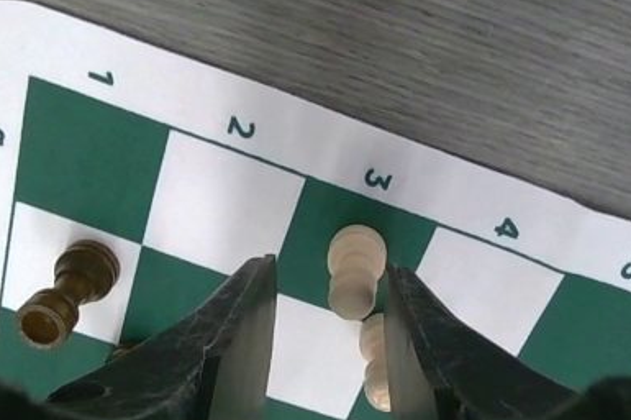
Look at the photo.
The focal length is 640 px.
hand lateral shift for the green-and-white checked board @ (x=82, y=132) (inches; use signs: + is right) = -2.5
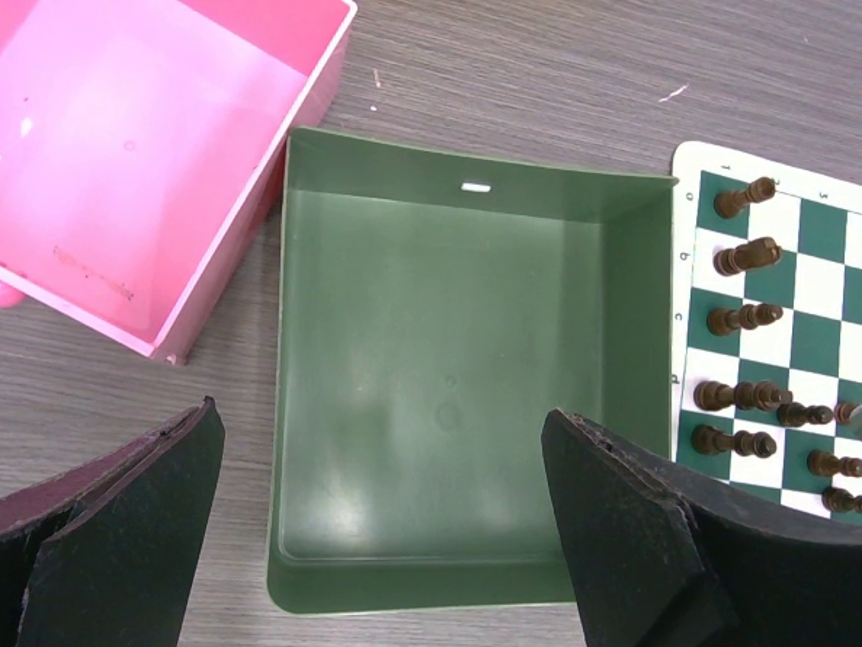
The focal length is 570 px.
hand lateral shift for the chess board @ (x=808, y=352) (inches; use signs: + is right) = 10.2
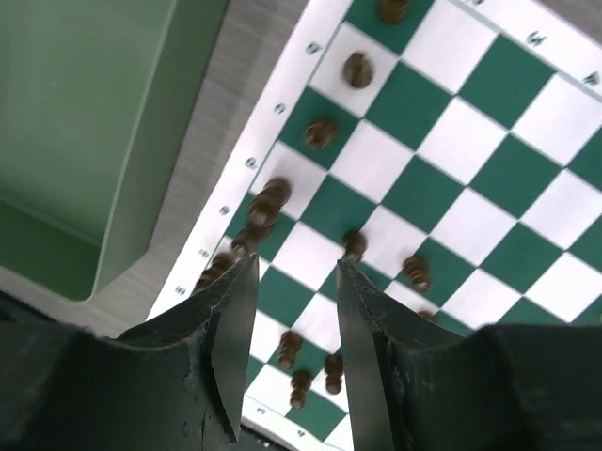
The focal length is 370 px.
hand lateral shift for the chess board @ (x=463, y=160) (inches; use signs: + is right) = 3.7
